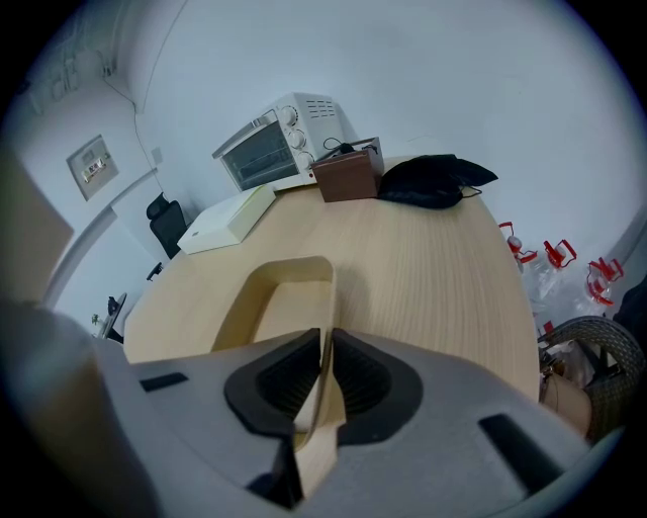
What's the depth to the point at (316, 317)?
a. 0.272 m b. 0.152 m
b. 0.152 m
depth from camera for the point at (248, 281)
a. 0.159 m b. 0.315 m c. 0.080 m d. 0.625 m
a. 0.159 m
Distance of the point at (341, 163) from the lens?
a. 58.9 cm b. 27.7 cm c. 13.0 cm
b. 27.7 cm
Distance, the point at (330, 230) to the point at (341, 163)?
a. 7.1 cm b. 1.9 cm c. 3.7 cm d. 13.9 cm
d. 13.9 cm
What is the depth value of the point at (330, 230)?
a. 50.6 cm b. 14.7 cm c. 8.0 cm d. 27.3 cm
d. 27.3 cm
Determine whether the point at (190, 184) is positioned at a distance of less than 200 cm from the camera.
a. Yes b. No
a. Yes
